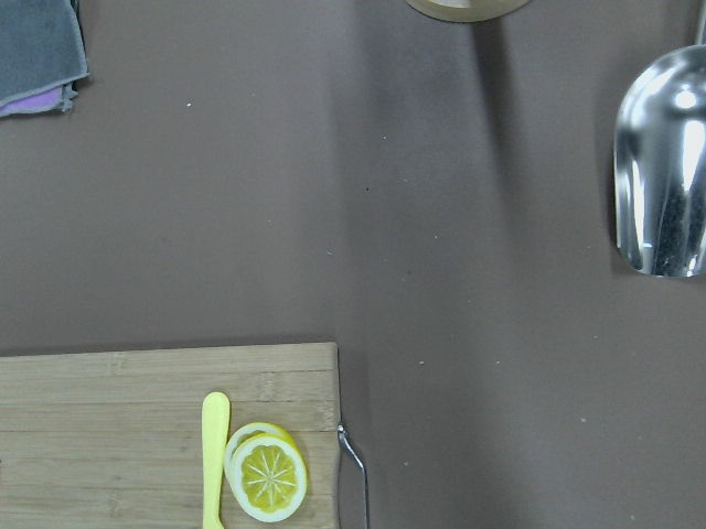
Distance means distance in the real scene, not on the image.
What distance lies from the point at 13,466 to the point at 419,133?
1.453 feet

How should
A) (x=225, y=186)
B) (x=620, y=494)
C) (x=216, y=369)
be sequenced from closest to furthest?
1. (x=620, y=494)
2. (x=216, y=369)
3. (x=225, y=186)

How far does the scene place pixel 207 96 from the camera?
1.492ft

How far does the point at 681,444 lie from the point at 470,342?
0.153 m

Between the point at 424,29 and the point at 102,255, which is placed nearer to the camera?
the point at 424,29

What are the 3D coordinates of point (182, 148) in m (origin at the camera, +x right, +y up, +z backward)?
(-0.153, 0.102, -0.454)

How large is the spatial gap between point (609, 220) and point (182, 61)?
1.268 ft

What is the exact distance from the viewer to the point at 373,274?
402 mm

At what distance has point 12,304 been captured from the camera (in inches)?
18.70

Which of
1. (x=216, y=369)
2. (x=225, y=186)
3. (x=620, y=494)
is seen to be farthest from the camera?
(x=225, y=186)

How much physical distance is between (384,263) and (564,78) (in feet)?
0.644

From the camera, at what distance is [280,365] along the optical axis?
15.49 inches

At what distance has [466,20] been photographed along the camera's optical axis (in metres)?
0.408

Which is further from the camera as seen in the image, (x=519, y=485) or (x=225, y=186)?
(x=225, y=186)

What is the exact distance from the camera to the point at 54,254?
47.1 cm

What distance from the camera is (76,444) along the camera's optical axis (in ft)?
1.390

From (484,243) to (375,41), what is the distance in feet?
0.631

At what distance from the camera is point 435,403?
38.1cm

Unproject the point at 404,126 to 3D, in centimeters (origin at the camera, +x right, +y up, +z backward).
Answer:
(4.0, 11.0, -41.1)

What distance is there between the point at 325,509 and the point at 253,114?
32.5 centimetres

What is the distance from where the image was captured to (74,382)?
0.432 metres

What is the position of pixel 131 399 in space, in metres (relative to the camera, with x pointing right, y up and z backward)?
(-0.182, -0.112, -0.418)

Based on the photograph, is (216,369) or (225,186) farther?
(225,186)
